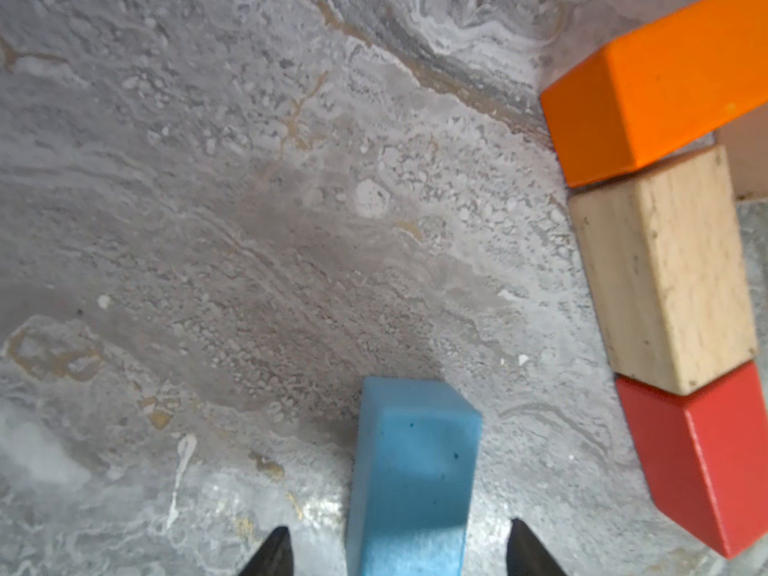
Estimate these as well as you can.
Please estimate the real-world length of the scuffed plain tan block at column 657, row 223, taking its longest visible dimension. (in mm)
Approximately 61 millimeters.
